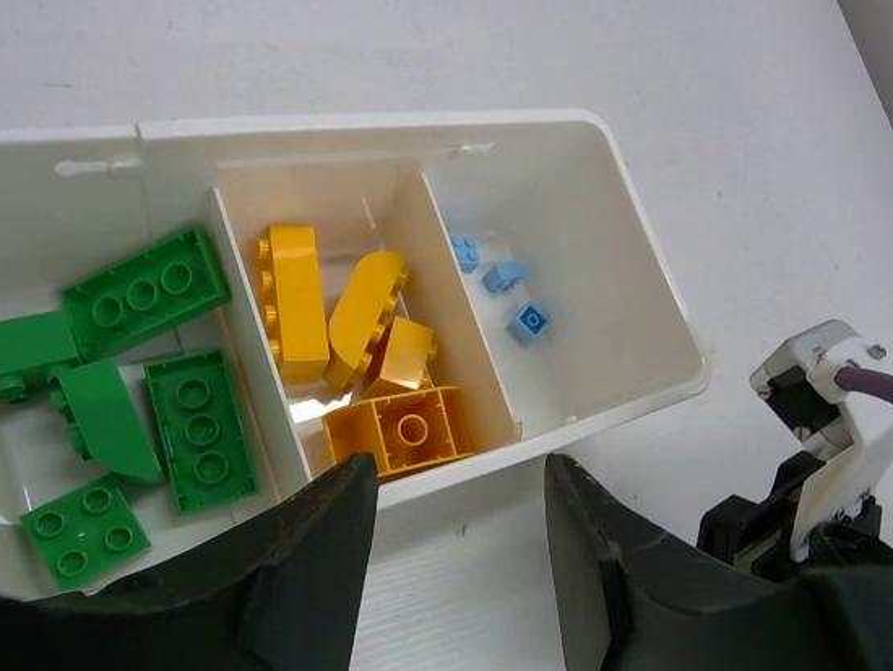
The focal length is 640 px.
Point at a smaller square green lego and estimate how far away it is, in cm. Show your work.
Location: (88, 532)
Edges: (66, 494), (105, 571)
Size in pixels = √((105 − 66)² + (571 − 494)²) = 86 px
Physical size ≈ 3.1 cm
Distance = focal length × physical size / size in pixels = 640 × 3.1 / 86 = 23.1 cm
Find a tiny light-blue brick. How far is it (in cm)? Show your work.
Location: (502, 277)
Edges: (488, 287), (521, 264)
Size in pixels = √((521 − 488)² + (287 − 264)²) = 40 px
Physical size ≈ 2.2 cm
Distance = focal length × physical size / size in pixels = 640 × 2.2 / 40 = 35.2 cm
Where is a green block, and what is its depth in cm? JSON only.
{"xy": [159, 288], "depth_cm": 25.2}
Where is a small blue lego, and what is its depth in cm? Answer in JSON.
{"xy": [528, 324], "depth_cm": 34.5}
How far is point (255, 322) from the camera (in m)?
0.227
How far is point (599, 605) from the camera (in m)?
0.085
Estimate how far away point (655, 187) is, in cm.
44.3
